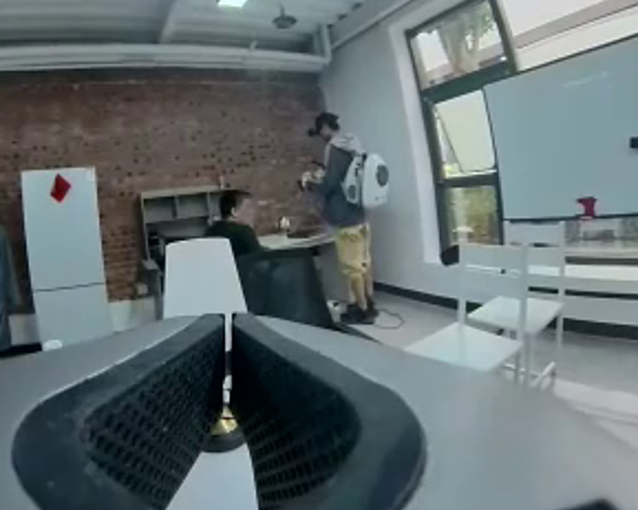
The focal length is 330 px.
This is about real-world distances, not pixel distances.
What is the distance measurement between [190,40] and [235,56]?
617 millimetres

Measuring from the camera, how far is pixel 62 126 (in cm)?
210.8

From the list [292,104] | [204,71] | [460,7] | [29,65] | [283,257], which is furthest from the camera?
[292,104]

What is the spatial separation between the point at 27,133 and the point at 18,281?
1.274 metres

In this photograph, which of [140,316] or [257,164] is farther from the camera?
[257,164]

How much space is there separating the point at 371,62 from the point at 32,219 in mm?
3260

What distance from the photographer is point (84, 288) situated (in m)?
1.981

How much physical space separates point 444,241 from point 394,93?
1449mm

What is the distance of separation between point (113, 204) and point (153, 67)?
53.31 inches

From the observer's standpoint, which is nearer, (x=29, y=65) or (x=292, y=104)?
(x=29, y=65)

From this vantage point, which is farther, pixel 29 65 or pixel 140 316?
pixel 140 316

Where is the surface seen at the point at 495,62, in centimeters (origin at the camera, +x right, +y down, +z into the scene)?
(151.4, -141.7, 236.6)

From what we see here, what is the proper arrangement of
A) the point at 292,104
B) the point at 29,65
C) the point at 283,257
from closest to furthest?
the point at 283,257
the point at 29,65
the point at 292,104

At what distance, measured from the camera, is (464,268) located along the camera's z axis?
1757 millimetres

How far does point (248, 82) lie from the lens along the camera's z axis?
9.981ft

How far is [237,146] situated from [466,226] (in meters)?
2.284

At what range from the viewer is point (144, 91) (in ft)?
8.075

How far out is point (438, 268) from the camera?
306.8 cm

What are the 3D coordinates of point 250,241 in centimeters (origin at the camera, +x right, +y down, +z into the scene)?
(-42.0, -7.3, 208.2)

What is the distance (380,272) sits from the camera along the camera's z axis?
364.0 centimetres

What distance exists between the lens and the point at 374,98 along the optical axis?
309.9 centimetres

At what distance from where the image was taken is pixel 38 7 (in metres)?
1.450

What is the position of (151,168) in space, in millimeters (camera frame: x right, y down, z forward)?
(-1471, -714, 2627)
